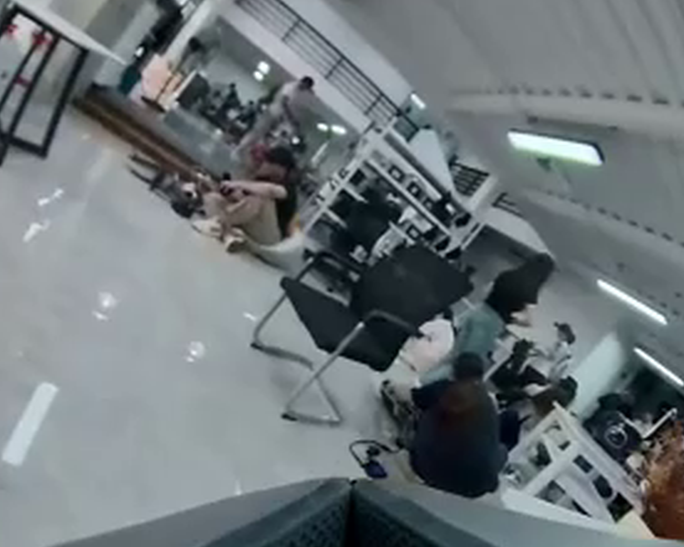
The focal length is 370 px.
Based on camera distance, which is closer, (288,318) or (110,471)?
(110,471)

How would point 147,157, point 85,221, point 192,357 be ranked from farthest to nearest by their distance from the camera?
point 147,157 > point 85,221 > point 192,357

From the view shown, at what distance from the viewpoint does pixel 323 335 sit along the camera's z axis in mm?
1499

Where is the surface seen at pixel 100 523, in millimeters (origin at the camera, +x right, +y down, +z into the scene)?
(-579, 588, 694)

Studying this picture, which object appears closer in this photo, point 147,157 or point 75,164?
point 75,164

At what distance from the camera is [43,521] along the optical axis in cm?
59.9

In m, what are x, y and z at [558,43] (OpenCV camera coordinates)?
(1.682, -1.831, 2.471)

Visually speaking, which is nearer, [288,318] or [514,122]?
[288,318]

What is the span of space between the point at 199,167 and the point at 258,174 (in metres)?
1.203

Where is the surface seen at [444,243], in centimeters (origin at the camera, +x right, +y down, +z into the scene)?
(143.2, -42.4, 513.4)

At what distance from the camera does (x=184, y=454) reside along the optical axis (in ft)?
3.490

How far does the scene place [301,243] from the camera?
3.599 meters

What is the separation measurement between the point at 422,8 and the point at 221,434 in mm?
4013

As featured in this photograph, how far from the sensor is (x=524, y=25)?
258.6 cm

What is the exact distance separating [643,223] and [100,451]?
201.09 inches

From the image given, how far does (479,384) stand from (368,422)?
0.683 m

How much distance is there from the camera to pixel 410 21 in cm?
364.1

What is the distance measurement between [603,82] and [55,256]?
3.731m

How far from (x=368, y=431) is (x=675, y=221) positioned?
12.199ft

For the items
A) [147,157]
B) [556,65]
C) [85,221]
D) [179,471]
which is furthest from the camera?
[147,157]

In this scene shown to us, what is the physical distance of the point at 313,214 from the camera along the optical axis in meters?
4.523

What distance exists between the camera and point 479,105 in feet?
13.610

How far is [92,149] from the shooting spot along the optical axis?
2.668m
